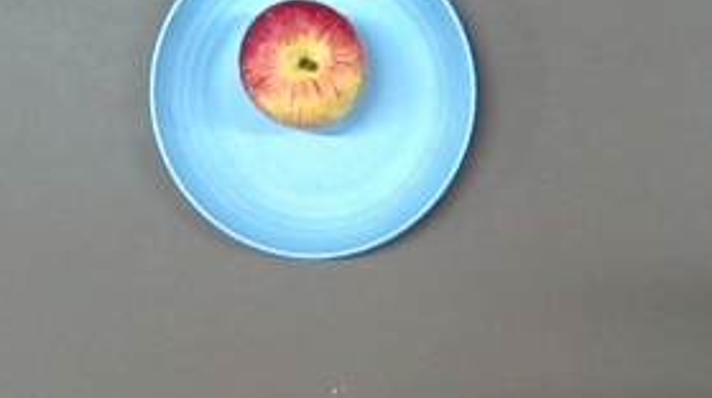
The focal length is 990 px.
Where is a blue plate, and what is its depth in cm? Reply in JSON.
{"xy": [330, 192], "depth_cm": 62.5}
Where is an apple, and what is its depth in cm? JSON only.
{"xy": [302, 47], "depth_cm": 55.8}
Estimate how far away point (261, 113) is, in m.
0.624
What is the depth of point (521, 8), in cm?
61.5
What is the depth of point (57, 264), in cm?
65.0
